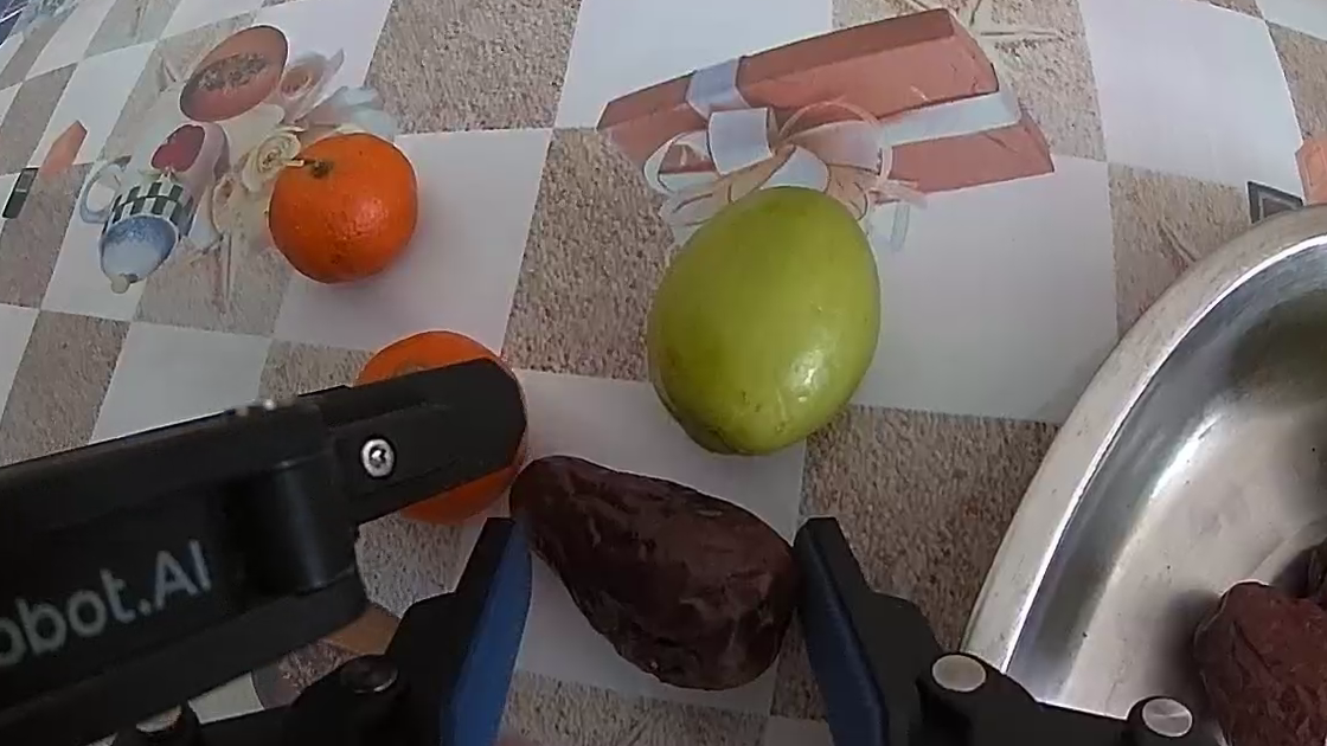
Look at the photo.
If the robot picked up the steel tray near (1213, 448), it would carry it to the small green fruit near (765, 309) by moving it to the left in the frame.
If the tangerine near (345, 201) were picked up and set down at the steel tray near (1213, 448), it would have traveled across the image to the right.
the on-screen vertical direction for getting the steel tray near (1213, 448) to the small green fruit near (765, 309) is up
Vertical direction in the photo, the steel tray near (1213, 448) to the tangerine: up.
